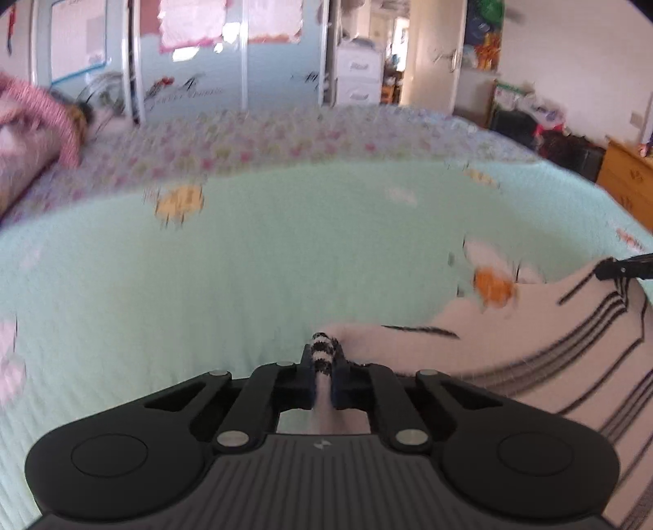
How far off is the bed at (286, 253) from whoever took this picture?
31.8 centimetres.
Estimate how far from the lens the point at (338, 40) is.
165.8 centimetres.
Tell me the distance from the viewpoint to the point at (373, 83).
190.3 centimetres.
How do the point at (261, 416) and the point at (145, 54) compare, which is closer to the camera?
The point at (261, 416).
